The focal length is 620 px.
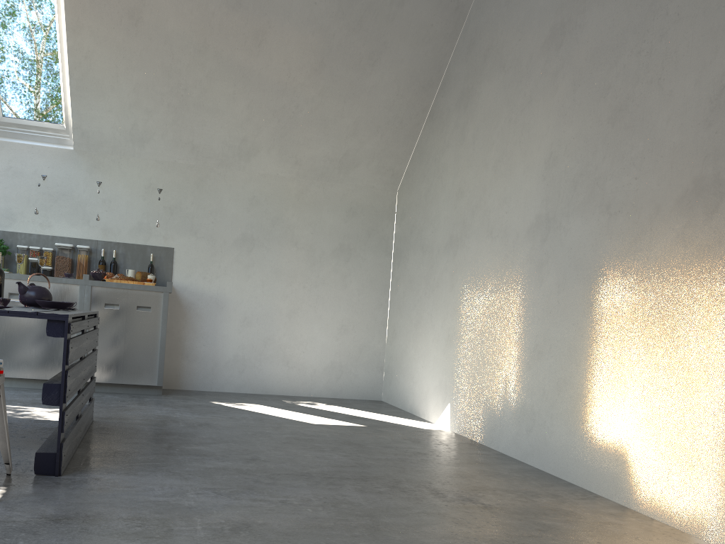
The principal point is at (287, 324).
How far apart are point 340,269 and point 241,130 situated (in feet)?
5.90

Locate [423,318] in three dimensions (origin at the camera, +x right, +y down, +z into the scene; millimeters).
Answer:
(1335, -63, 6030)

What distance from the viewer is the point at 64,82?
585cm

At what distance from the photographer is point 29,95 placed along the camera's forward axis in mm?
5945

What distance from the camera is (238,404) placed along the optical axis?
5801mm

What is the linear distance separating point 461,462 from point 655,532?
1319mm

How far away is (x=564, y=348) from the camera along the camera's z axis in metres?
3.91

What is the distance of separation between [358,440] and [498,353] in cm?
125

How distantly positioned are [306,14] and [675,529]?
472cm

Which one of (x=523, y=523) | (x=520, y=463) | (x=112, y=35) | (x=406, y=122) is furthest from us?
(x=406, y=122)

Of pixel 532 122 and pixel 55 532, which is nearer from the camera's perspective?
pixel 55 532

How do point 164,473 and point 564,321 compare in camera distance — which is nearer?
point 164,473

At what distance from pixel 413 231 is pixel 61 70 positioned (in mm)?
3723

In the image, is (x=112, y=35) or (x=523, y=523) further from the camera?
(x=112, y=35)

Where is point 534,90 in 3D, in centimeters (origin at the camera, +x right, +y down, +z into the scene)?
(179, -168, 442)

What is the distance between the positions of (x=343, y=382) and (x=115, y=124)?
355 centimetres

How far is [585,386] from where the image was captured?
3.69 metres

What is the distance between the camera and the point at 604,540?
8.99ft

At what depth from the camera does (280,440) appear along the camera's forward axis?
14.1ft

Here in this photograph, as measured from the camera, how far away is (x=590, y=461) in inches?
142

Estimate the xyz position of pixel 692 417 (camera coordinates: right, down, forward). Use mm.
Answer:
(1930, 441, 2950)

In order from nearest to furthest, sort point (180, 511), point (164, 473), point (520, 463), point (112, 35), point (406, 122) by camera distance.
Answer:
1. point (180, 511)
2. point (164, 473)
3. point (520, 463)
4. point (112, 35)
5. point (406, 122)

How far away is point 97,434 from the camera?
404 cm
